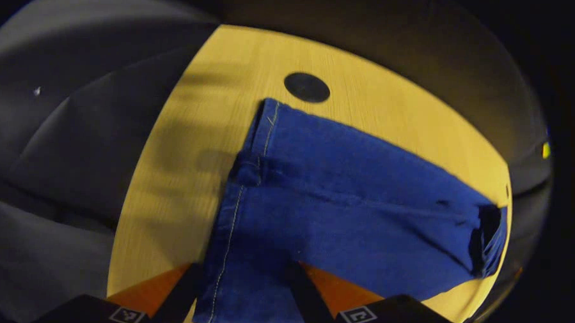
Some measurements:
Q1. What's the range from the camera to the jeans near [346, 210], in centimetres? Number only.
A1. 17.3

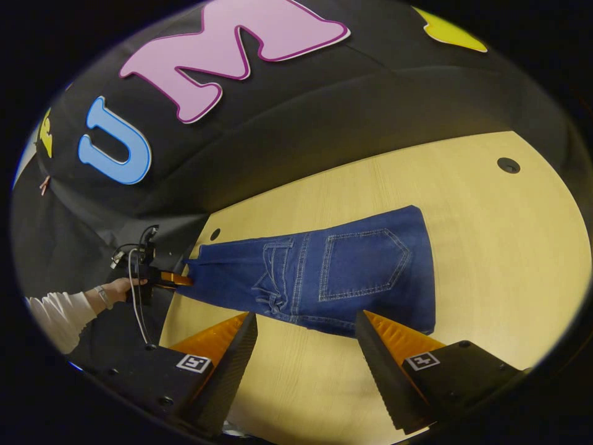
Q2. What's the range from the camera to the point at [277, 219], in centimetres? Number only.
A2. 48.2

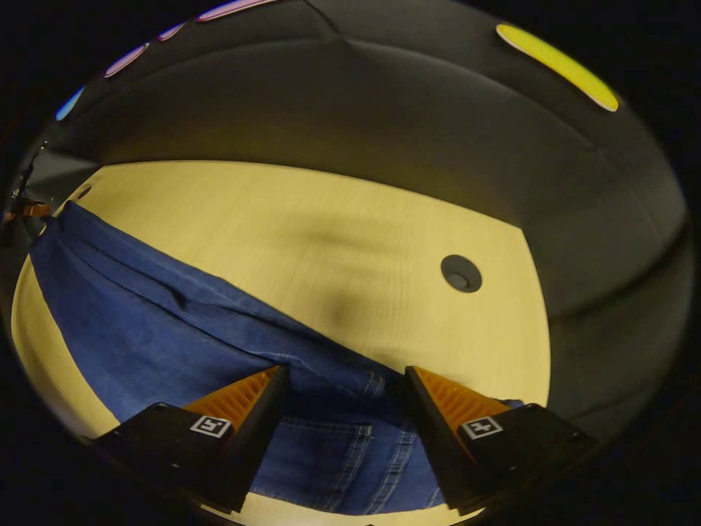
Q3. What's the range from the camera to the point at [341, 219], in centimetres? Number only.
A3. 25.1

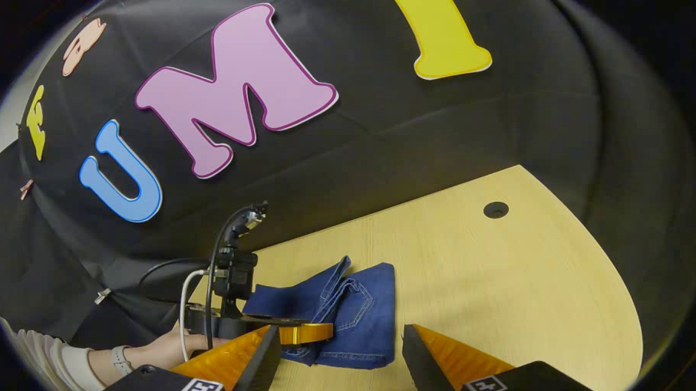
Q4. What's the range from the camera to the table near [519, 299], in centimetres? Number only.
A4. 26.1

